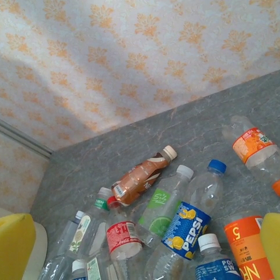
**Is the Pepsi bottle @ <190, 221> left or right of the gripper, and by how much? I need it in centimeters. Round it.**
right 7 cm

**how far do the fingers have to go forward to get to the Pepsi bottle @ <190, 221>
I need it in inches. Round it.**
8 in

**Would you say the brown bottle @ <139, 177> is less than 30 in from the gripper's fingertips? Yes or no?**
yes

